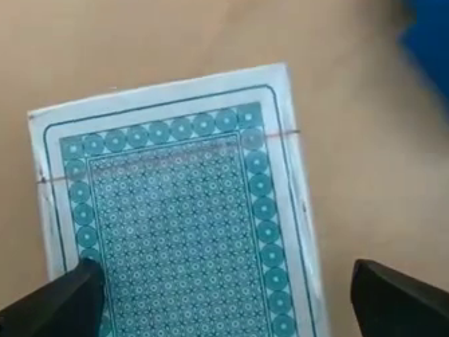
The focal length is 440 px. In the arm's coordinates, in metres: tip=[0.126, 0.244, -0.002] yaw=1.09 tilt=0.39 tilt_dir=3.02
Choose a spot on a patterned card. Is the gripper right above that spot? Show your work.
Patterned card: pixel (173, 181)
Going straight down, the gripper lands at: (225, 278)
Error right in the picture ≈ -0.010 m
Error up in the picture ≈ 0.024 m
Picture right, in the arm's axes = (cos(yaw), sin(yaw)) = (cos(1.09), sin(1.09)) = (0.462, 0.887)
Picture up, in the arm's axes = (-sin(yaw), cos(yaw)) = (-0.887, 0.462)
Move = error right · picture right + error up · picture up = -0.010 · (0.462, 0.887) + 0.024 · (-0.887, 0.462) = (-0.026, 0.002) m
New position = tip + move = (0.126, 0.244) + (-0.026, 0.002) = (0.100, 0.246) m
Length of the move = √((-0.026)² + 0.002²) = 0.026 m
Lined up (within 0.02 m)? 0.026 ≥ 0.02, so no
